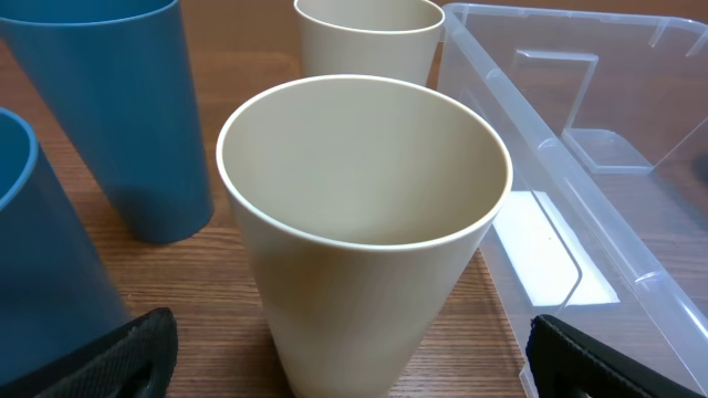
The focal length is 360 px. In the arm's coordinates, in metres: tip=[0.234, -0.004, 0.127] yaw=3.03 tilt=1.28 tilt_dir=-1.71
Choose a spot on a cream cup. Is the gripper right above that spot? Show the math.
Cream cup: at (354, 221)
Going straight down, the gripper lands: below the picture
Gap right in the picture ≈ 0.004 m
Gap up in the picture ≈ 0.080 m
Picture right, in the arm's axes = (cos(yaw), sin(yaw)) = (cos(3.03), sin(3.03)) = (-0.994, 0.111)
Picture up, in the arm's axes = (-sin(yaw), cos(yaw)) = (-0.111, -0.994)
Move = gap right × picture right + gap up × picture up = 0.004 × (-0.994, 0.111) + 0.080 × (-0.111, -0.994) = (-0.013, -0.079) m
Goal = tip + move = (0.234, -0.004) + (-0.013, -0.079) = (0.221, -0.083) m
Distance to move = √((-0.013)² + (-0.079)²) = 0.080 m
Lined up (within 0.02 m)? 0.080 ≥ 0.02, so no
